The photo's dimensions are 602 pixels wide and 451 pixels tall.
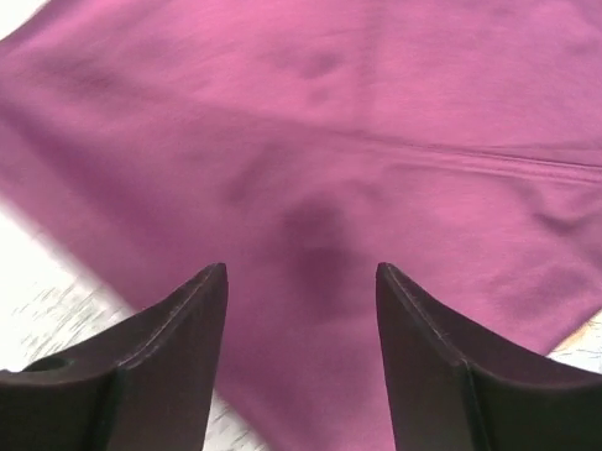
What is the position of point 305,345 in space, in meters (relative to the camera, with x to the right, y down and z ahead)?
(0.002, 0.047, 0.191)

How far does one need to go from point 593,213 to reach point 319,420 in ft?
0.461

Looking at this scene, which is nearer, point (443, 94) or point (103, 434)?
point (103, 434)

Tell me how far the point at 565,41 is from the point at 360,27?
0.086 meters

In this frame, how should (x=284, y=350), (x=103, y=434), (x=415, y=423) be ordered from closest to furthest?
(x=103, y=434) < (x=415, y=423) < (x=284, y=350)

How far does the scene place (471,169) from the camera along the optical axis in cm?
19.5

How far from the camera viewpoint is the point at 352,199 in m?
0.190

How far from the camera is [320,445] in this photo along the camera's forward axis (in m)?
0.199

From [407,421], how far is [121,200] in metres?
0.125

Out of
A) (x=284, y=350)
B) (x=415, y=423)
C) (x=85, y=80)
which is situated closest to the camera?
(x=415, y=423)

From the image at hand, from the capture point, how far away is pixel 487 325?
8.03 inches

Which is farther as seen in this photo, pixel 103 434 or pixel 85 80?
pixel 85 80

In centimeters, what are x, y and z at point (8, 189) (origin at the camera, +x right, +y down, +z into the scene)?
(-10.7, -1.3, 17.7)

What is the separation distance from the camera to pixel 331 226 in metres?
0.191

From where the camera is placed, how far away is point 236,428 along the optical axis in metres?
0.200

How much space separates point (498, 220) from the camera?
198 millimetres

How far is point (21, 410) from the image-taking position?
0.047 m

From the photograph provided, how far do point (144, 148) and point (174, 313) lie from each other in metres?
0.092

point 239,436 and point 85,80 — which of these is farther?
point 239,436

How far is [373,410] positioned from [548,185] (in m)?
0.118

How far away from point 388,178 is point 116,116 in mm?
104

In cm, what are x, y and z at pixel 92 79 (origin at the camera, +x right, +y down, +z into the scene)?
(-7.4, -5.1, 16.9)

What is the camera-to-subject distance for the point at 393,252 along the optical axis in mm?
196
